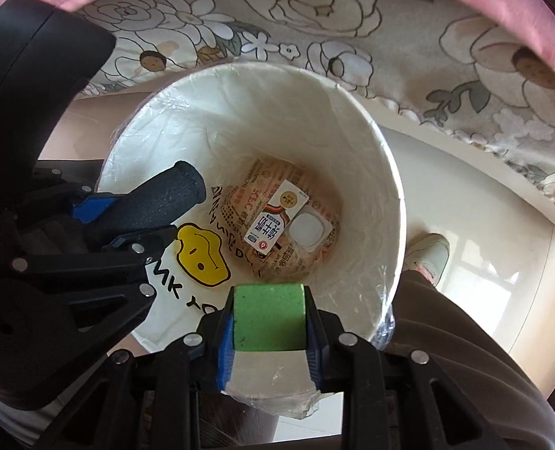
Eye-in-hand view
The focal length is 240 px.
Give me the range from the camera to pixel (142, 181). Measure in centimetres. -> The depth is 20.5 centimetres.
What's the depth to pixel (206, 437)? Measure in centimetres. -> It's 19.1 centimetres away.
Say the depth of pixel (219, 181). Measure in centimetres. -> Approximately 32.9 centimetres.
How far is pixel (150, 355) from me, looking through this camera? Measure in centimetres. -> The camera is 6.9 centimetres from pixel (150, 355).
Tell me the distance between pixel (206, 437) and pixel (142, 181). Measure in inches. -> Roughly 11.6 inches.
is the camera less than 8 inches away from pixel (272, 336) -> yes
